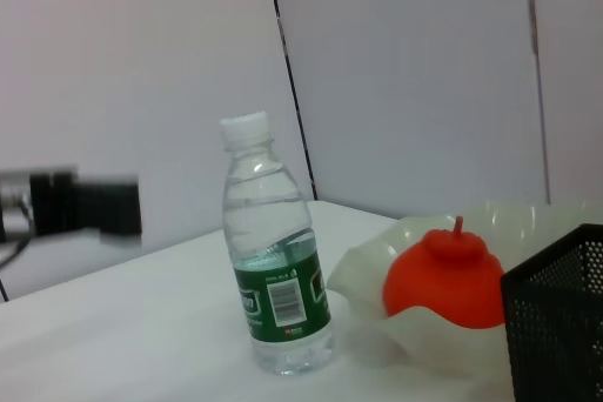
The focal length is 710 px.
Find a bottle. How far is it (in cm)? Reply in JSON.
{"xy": [268, 232], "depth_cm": 46.3}
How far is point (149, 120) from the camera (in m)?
0.838
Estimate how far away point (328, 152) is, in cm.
89.4
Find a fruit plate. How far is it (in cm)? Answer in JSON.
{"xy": [517, 232], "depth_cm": 57.3}
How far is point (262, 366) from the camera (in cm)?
51.5
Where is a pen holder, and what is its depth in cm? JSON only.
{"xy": [588, 302], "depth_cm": 28.0}
